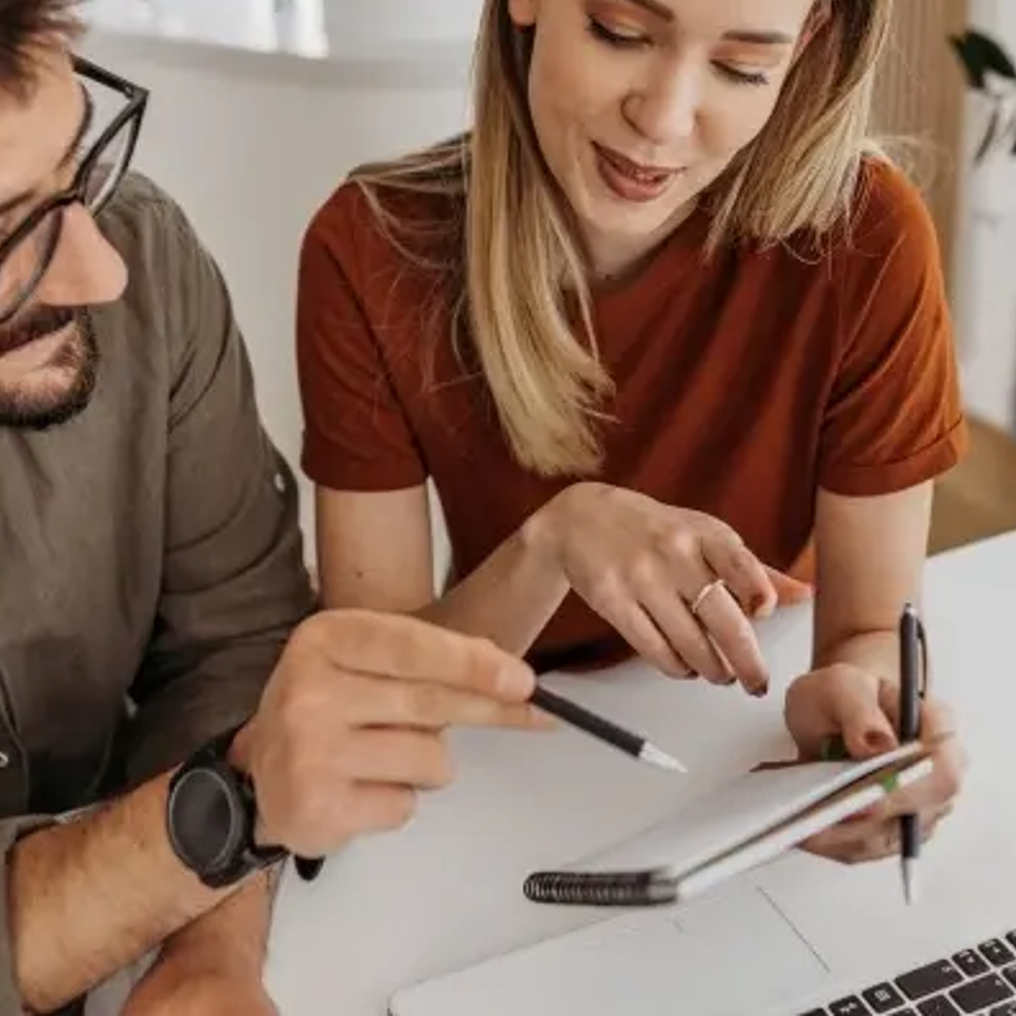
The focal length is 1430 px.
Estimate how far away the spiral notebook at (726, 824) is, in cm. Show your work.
Edge pixels: (569, 906), (920, 741)
Physical span ≈ 18.8 cm
Span in the image = √((920 − 569)² + (906 − 741)²) = 388 px
Depth = focal length × physical span ÷ span in the image = 1430 × 18.8 ÷ 388 = 69.3 cm
